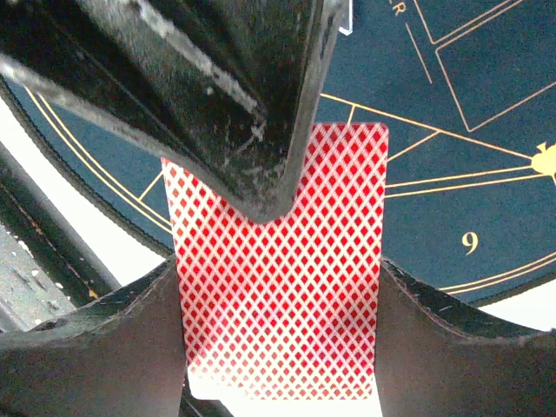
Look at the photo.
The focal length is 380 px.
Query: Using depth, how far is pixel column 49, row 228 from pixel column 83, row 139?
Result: About 7.6 cm.
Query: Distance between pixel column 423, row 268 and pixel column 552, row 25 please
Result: About 18.1 cm.
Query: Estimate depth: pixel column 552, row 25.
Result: About 23.7 cm.
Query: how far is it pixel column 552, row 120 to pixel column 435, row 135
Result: About 8.3 cm.
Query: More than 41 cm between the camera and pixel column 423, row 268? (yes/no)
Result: No.
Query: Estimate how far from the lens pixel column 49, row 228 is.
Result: About 26.6 cm.
